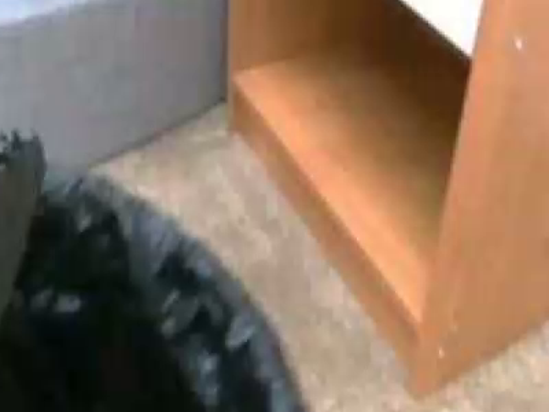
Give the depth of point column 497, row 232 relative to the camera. Seen from the camera, point column 497, row 232 lies at a depth of 61.1 cm.
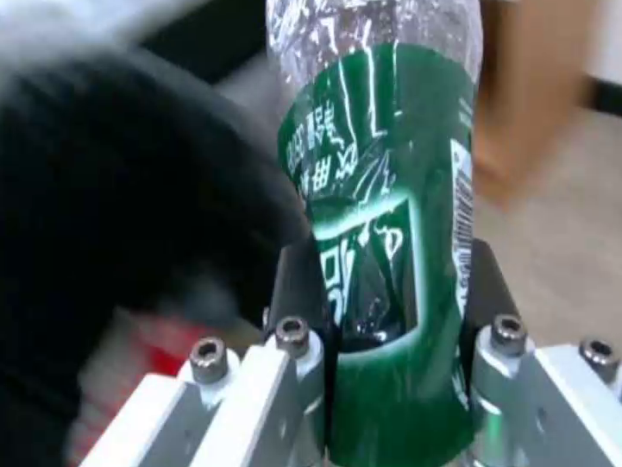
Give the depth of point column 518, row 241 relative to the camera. Seen from the camera, point column 518, row 241 lies at a depth of 67.7 cm.
